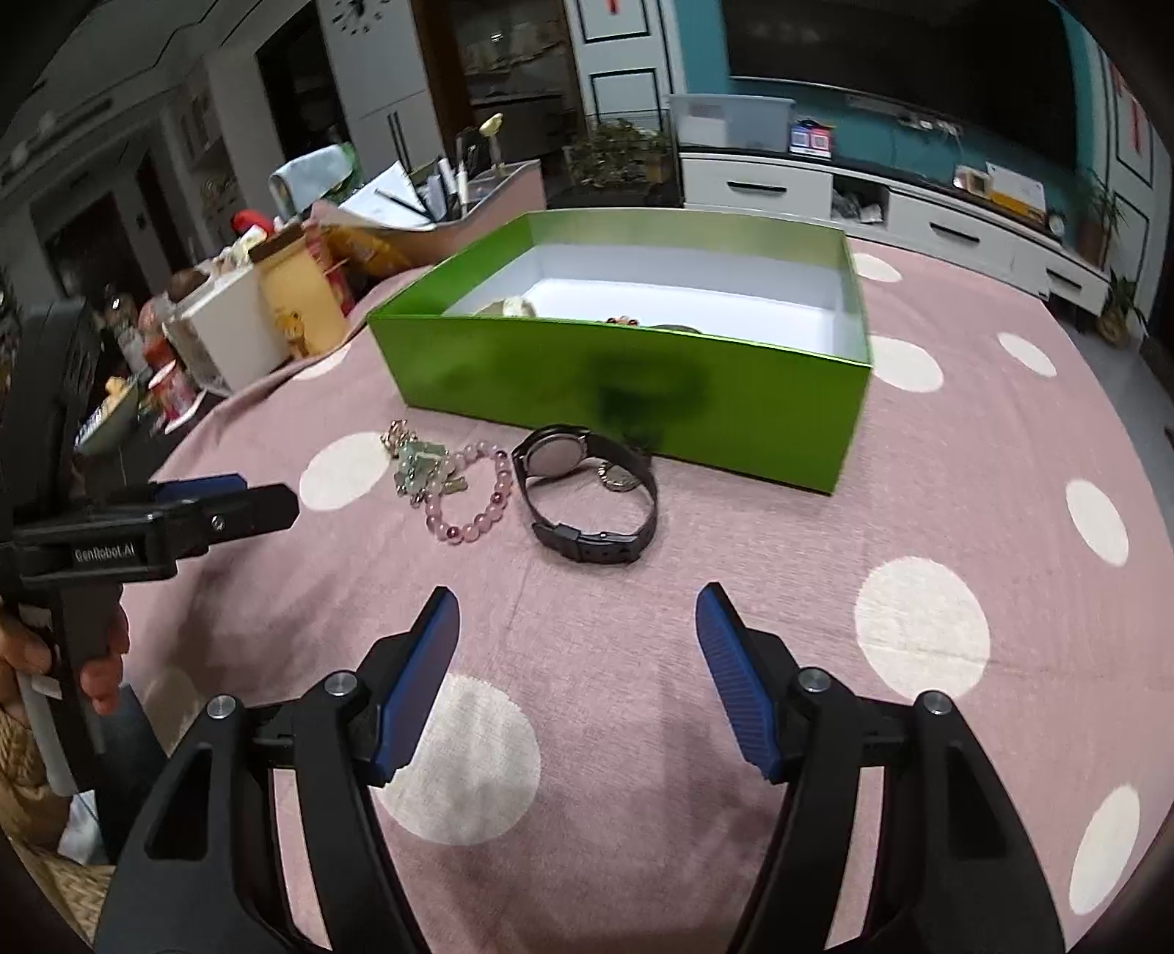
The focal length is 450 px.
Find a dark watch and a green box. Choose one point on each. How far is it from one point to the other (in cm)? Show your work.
Dark watch: at (552, 452), depth ≈ 21.4 cm
Green box: at (756, 409), depth ≈ 18.1 cm
Gap in the image plane ≈ 9.0 cm
Depth gap = 21.4 - 18.1 = 3.3 cm
Total distance = √(gap in the image plane² + depth gap²) = √(9.0² + 3.3²) = 9.6 cm
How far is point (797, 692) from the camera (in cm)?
7.0
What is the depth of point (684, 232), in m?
0.32
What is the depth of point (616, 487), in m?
0.22
